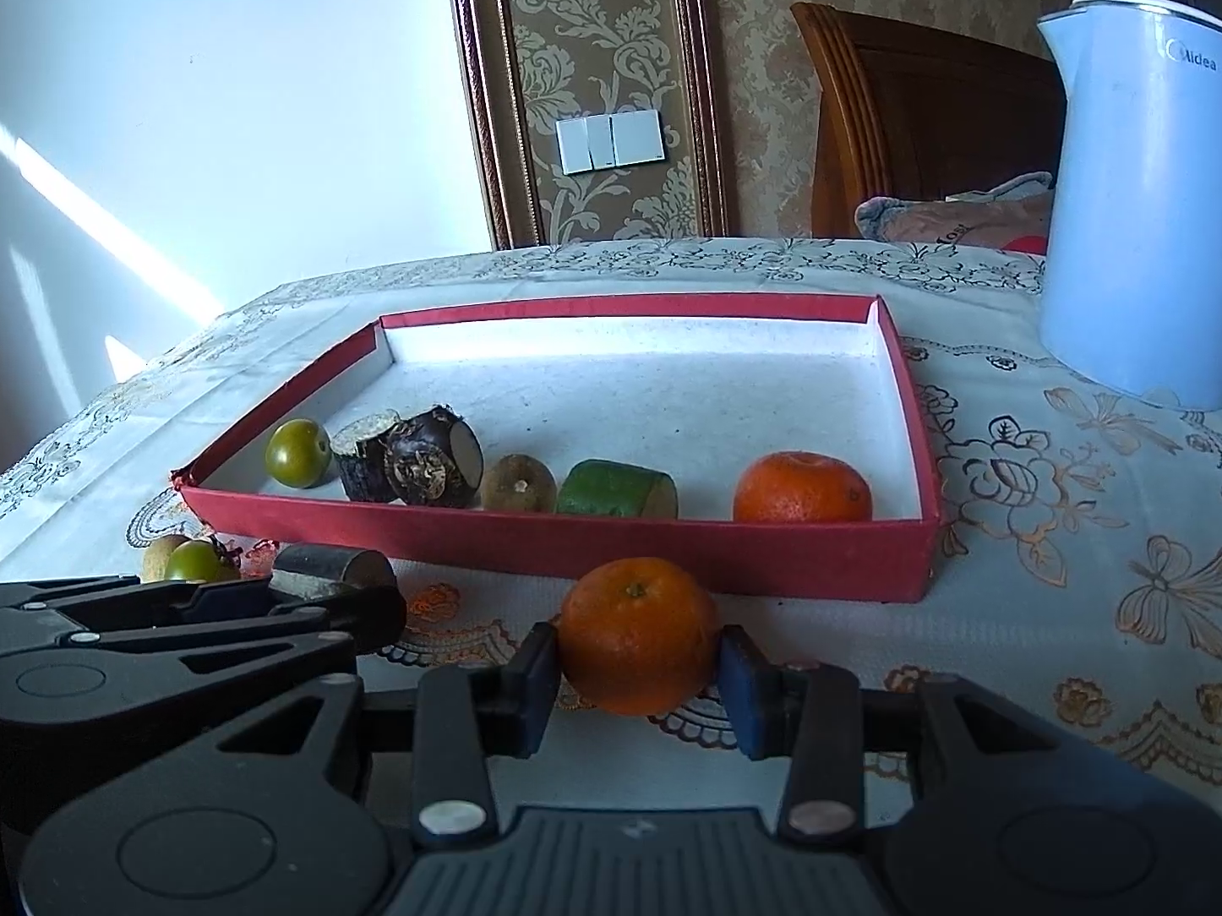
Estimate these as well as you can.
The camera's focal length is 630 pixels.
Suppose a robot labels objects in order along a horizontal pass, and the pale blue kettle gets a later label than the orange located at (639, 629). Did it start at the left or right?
left
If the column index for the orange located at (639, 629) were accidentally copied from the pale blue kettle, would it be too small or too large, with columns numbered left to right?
too large
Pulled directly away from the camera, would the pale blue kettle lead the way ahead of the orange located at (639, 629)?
yes
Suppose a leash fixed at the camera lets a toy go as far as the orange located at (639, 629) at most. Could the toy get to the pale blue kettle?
no
